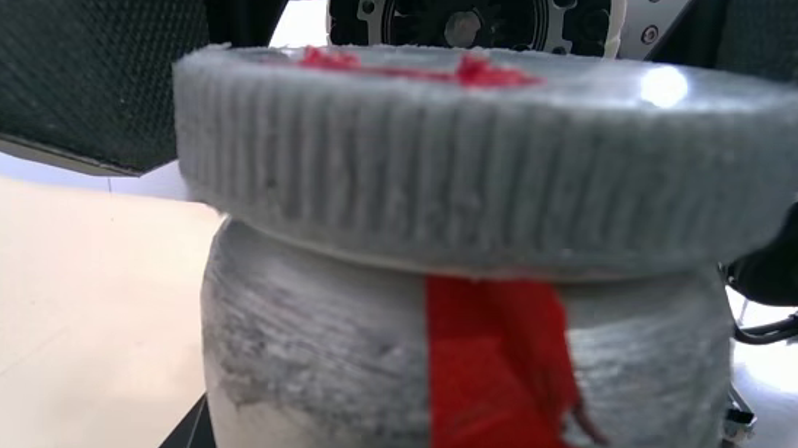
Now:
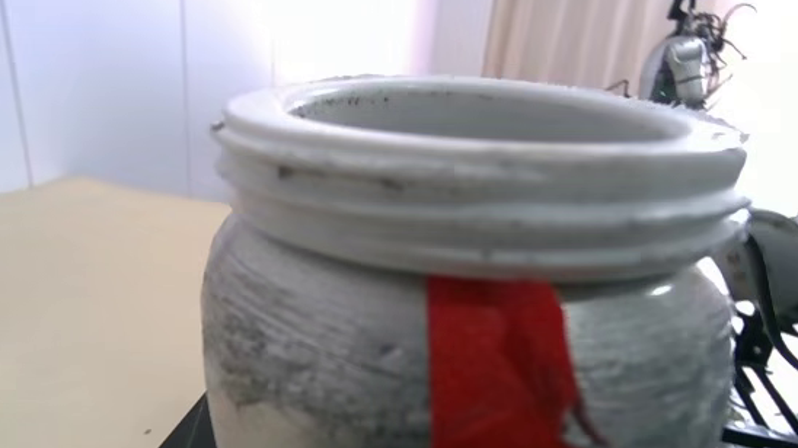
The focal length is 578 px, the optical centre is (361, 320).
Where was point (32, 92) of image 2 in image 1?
out of view
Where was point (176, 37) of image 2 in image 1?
hidden
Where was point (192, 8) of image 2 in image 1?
out of view
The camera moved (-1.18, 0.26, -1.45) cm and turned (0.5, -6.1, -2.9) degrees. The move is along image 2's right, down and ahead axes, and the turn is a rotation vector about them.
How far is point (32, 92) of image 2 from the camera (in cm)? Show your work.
Same point in image 1: out of view, so can't triangulate
Depth ≈ 69.4 cm
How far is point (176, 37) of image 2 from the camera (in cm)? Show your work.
Same point in image 1: hidden, so can't triangulate
Depth ≈ 83.8 cm
